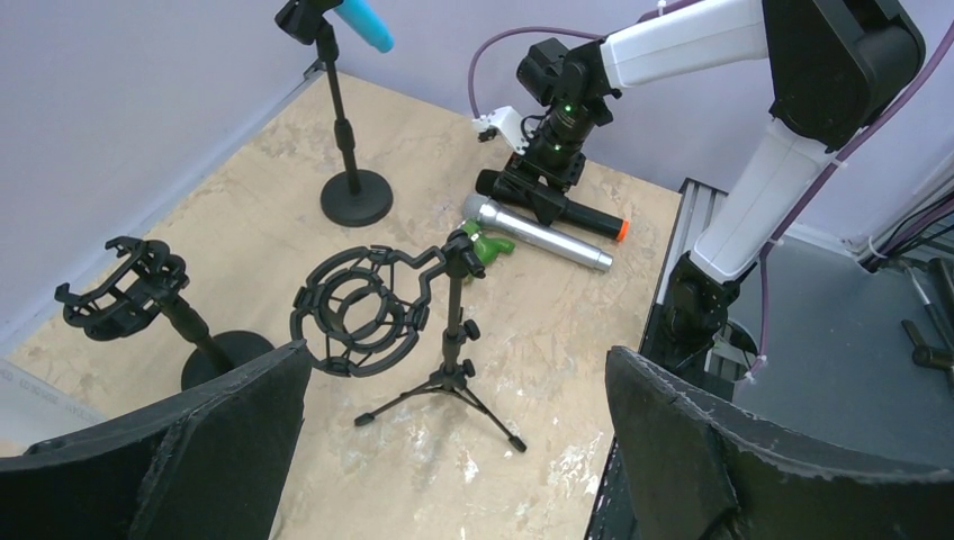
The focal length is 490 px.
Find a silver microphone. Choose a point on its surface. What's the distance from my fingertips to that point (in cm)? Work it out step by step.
Where the fingertips would meet: pixel (458, 353), depth ≈ 14.8 cm
Silver microphone: pixel (485, 210), depth ≈ 71.2 cm
Ahead = object depth - fingertip depth = 71.2 - 14.8 = 56.4 cm
Right of the fingertips ≈ 0.9 cm
Down from the fingertips ≈ -11.7 cm
Straight-line distance = sqrt(ahead^2 + right^2 + down^2) = sqrt(56.4^2 + 0.9^2 + (-11.7)^2) = 57.6 cm
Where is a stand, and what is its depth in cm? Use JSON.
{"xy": [114, 321], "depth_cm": 43.9}
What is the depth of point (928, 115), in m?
0.613
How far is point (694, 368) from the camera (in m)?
0.634
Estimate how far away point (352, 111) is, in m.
0.875
